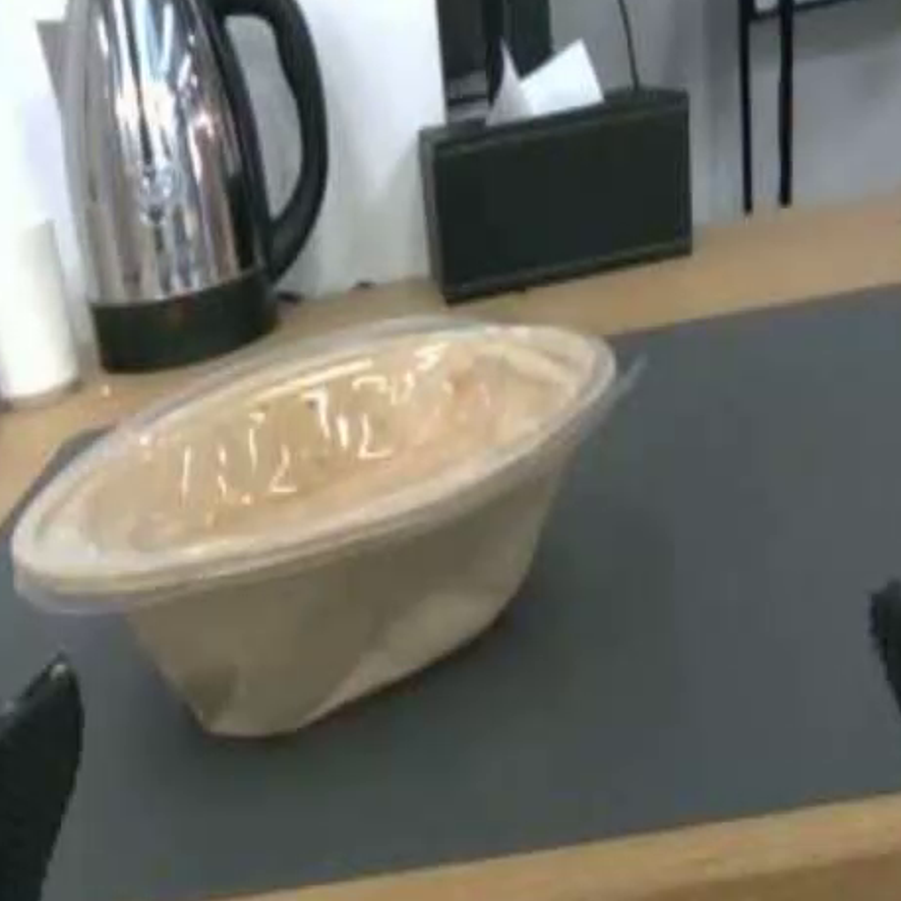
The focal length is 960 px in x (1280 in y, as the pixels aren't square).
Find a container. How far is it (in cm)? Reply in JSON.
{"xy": [388, 541], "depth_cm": 26.4}
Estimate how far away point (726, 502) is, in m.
0.395
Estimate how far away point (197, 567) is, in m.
0.250
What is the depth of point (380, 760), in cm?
29.7
